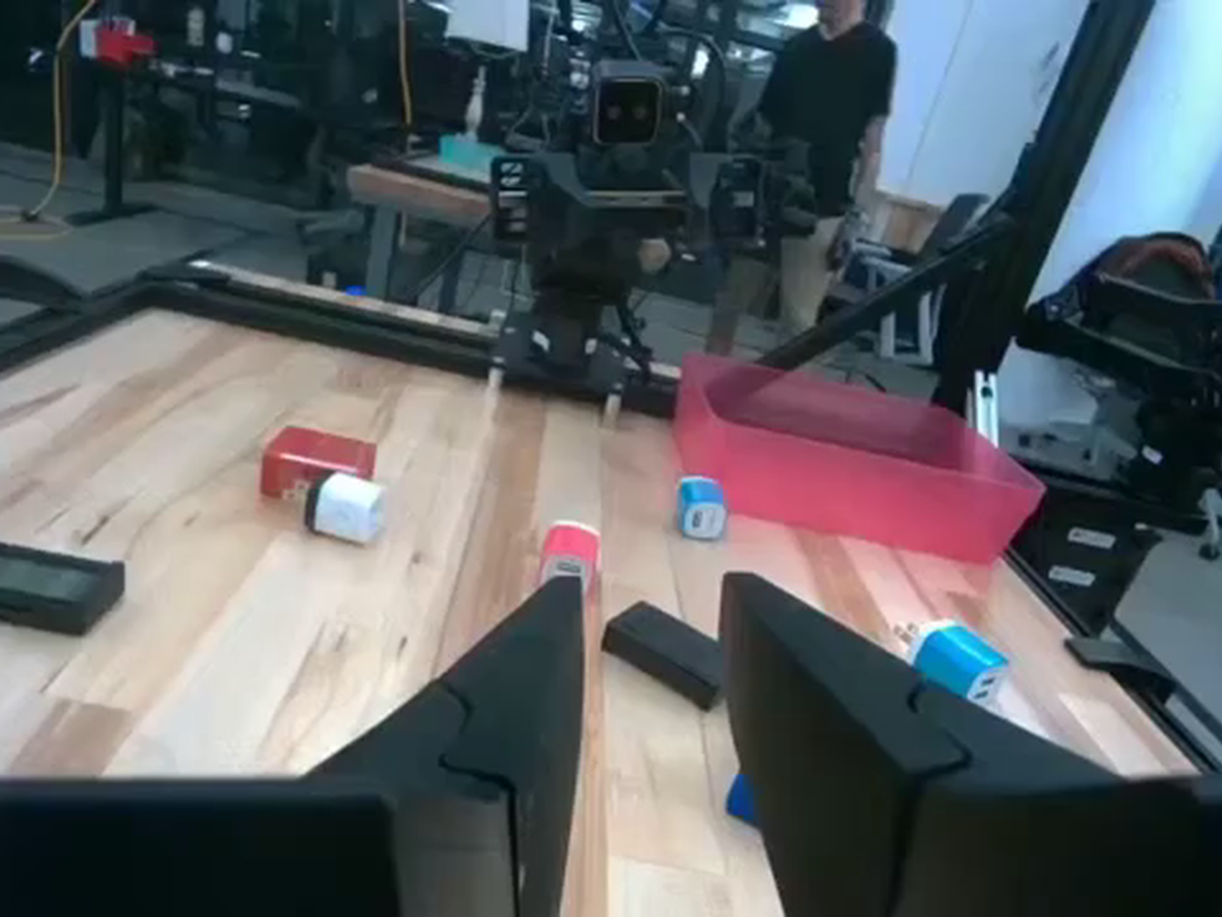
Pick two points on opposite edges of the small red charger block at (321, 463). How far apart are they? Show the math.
Actual size ≈ 6.2 cm
Endpoints: (263, 463), (375, 463)
Size in the image = 375 − 263 = 112 px
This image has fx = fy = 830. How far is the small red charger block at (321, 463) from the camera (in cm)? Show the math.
Distance = focal length × actual size / size in the image = 830 × 6.2 / 112 = 45.9 cm
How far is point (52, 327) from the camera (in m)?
0.598
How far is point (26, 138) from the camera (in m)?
4.808
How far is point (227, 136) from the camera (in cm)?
472.8
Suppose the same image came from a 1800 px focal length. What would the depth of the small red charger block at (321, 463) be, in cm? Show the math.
Distance = focal length × actual size / size in the image = 1800 × 6.2 / 112 = 99.6 cm
